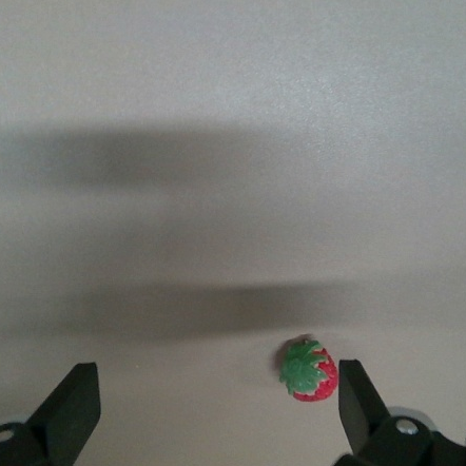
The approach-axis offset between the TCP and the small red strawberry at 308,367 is 0.049 meters.
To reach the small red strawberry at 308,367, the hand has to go right.
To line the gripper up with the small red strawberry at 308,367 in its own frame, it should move 0.044 meters to the right and 0.025 meters down.
